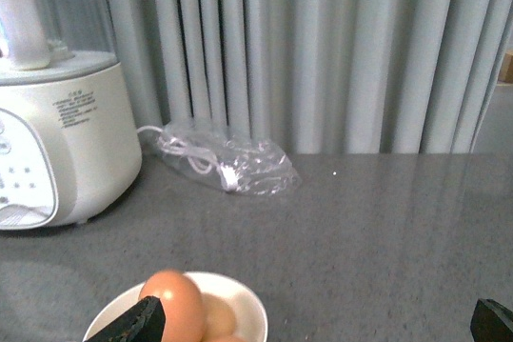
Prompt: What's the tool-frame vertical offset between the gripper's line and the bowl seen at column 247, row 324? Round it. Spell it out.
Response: Down thirteen centimetres.

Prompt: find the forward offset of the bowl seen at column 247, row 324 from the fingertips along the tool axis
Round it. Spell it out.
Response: Thirteen centimetres.

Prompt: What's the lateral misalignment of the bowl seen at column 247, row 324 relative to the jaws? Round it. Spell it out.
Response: Left three centimetres.

